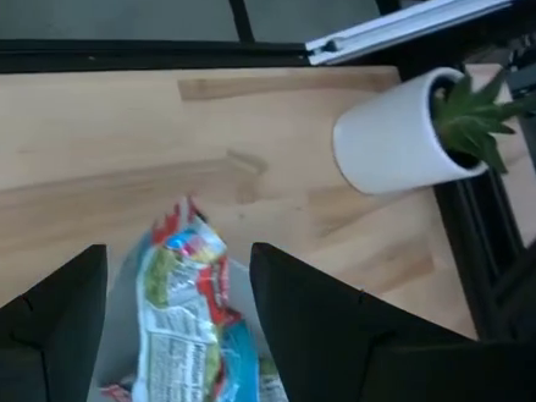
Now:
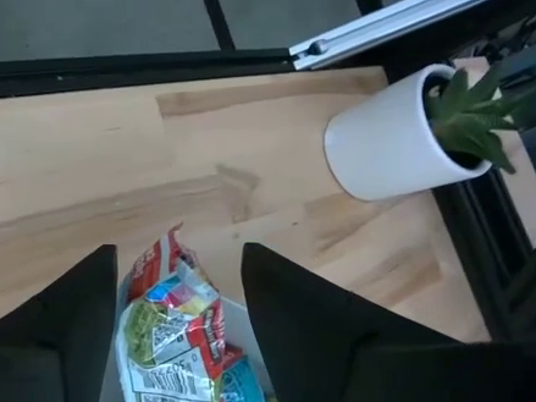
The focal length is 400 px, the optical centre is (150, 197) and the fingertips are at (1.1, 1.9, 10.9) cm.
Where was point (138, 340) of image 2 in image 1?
[156, 282]
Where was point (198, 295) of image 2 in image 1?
[210, 245]
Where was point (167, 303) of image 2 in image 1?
[183, 251]
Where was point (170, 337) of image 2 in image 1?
[182, 284]
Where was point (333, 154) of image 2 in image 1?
[340, 147]
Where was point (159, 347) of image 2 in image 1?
[172, 292]
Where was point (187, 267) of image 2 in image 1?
[202, 223]
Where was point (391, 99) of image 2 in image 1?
[399, 98]
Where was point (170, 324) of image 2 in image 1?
[183, 271]
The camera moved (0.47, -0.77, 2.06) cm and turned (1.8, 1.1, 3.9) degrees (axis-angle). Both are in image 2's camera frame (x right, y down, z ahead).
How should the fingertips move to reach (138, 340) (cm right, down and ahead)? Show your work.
In image 1: (156, 282)
Lens distortion: small
With the camera's turn undone = (156, 282) rotated by (-1.8, -1.1, -3.9) degrees = (155, 295)
Shift in y = 295 − 340 = -45 px
Pixels from centre = 295 − 197 = 98 px
Depth = (focal length × move down − pixels from centre × move ahead) ÷ shift = (400 × (-0.77) − 98 × 2.06) ÷ (-45) = (-308 − 201.88) ÷ (-45) = -509.88 ÷ (-45) = 11.3 cm
Right of the camera = (x − centre x) × depth ÷ focal length = (138 − 150) × 11.3 ÷ 400 = -0.3 cm
Down from the camera = (y − centre y) × depth ÷ focal length = (340 − 197) × 11.3 ÷ 400 = 4.0 cm
Offset = (right, down, depth) − fingertips = (-0.3, 4.0, 11.3) − (1.1, 1.9, 10.9) = (-1.4, 2.1, 0.4) cm
Between the fingers? no
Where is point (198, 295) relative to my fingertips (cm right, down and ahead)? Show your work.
In image 1: (210, 245)
Lens distortion: small
With the camera's turn undone = (210, 245) rotated by (-1.8, -1.1, -3.9) degrees = (206, 254)
Shift in y = 254 − 295 = -41 px
Pixels from centre = 254 − 197 = 57 px
Depth = (focal length × move down − pixels from centre × move ahead) ÷ shift = (400 × (-0.77) − 57 × 2.06) ÷ (-41) = (-308 − 117.42) ÷ (-41) = -425.42 ÷ (-41) = 10.4 cm
Right of the camera = (x − centre x) × depth ÷ focal length = (198 − 150) × 10.4 ÷ 400 = 1.2 cm
Down from the camera = (y − centre y) × depth ÷ focal length = (295 − 197) × 10.4 ÷ 400 = 2.5 cm
Offset = (right, down, depth) − fingertips = (1.2, 2.5, 10.4) − (1.1, 1.9, 10.9) = (0.1, 0.6, -0.5) cm
Between the fingers? yes
